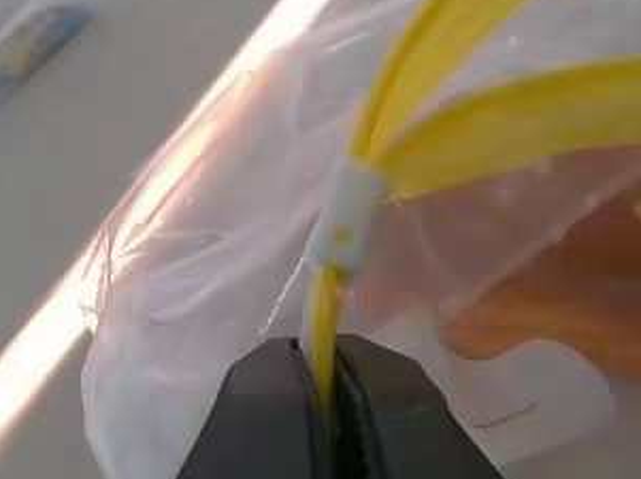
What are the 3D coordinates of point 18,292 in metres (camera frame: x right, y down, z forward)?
(-0.100, 0.018, 0.273)

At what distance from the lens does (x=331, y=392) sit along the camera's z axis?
8.5 centimetres

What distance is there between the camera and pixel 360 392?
7.9 centimetres

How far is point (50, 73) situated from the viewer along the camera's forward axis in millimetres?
405

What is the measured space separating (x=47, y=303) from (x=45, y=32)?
201mm

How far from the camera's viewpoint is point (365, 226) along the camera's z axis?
8.9 centimetres

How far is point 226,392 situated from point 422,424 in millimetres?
19

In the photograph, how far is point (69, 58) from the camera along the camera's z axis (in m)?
0.403

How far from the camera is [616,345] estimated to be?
143 mm

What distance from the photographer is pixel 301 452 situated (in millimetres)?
72

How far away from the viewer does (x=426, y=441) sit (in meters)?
0.073

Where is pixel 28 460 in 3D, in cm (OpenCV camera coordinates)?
(-7.3, 5.6, 20.2)

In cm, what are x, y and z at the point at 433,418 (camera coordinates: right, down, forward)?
(1.0, 1.6, 7.6)

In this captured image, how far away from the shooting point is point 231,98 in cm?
26.9
